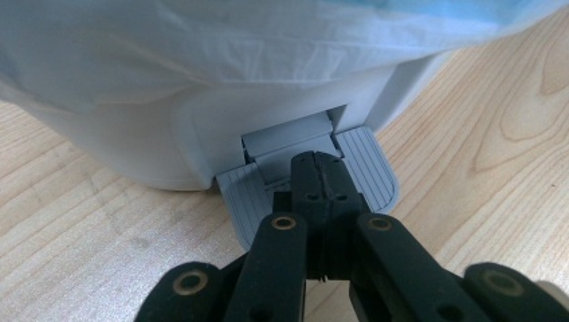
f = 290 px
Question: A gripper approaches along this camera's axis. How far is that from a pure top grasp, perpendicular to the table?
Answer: 25 deg.

